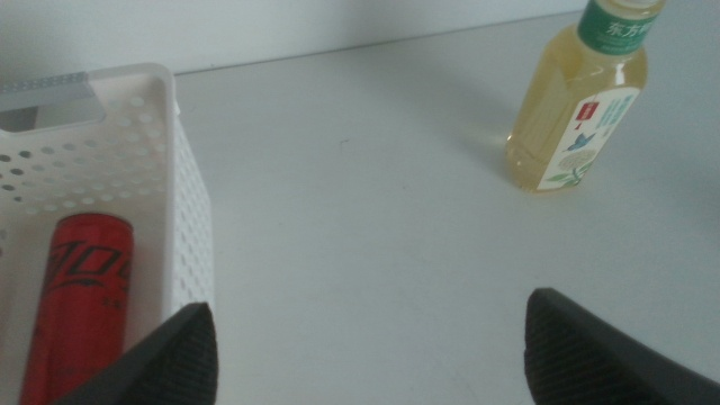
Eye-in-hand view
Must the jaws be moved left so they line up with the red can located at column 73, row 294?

yes

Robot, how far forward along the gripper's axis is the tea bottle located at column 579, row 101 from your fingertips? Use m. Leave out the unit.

0.236

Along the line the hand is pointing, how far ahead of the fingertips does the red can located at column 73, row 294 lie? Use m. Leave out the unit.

0.176

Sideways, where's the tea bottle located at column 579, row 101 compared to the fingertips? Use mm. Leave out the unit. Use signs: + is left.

-140

